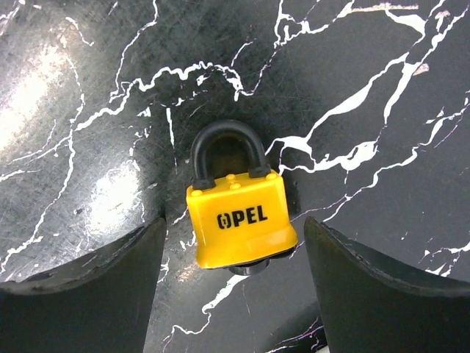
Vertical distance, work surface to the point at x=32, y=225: 0.0 cm.
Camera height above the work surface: 13.7 cm.
